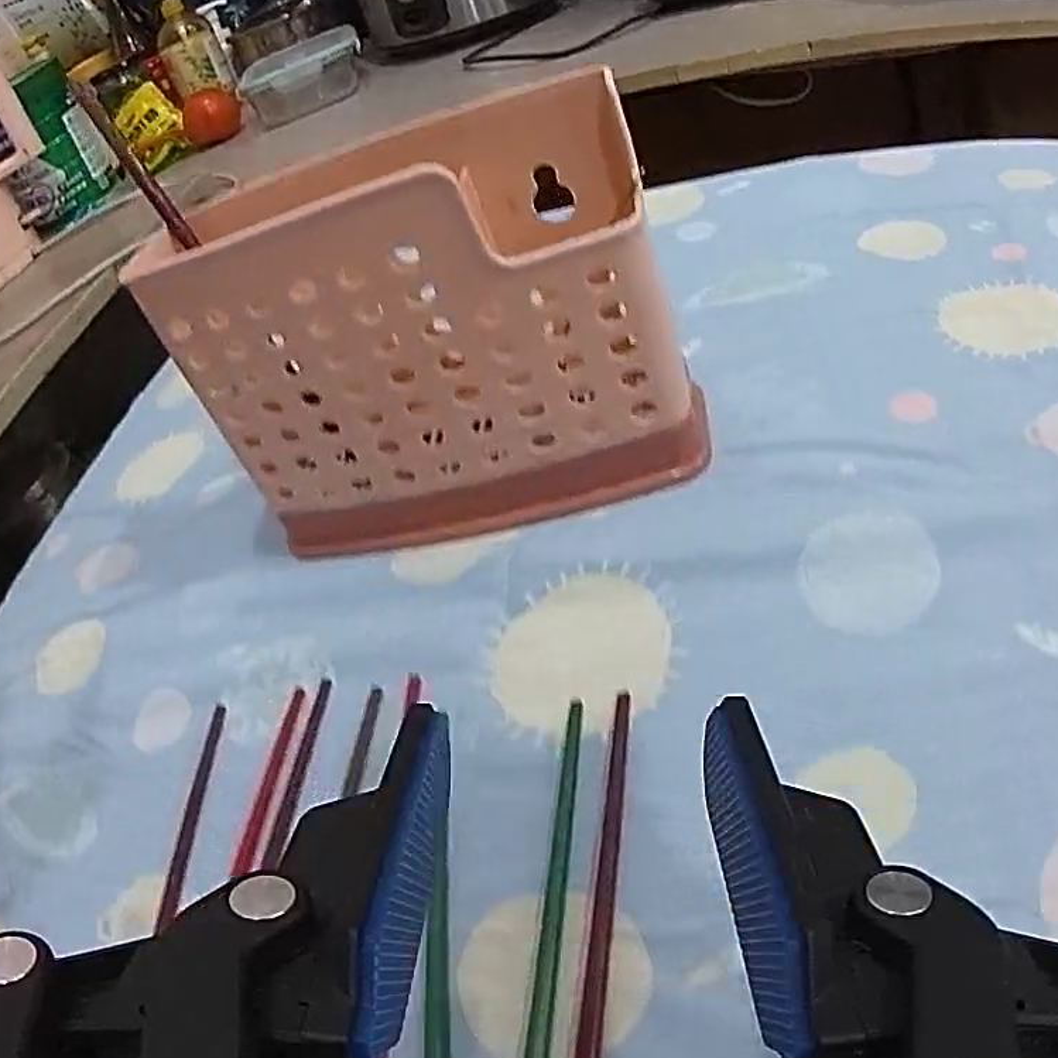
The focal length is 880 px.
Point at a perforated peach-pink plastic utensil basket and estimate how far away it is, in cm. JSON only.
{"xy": [424, 327], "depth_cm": 28.4}
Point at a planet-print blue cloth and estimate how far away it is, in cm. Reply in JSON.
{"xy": [1051, 562], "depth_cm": 24.9}
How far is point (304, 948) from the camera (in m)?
0.07
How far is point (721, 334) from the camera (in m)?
0.39
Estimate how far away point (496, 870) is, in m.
0.24
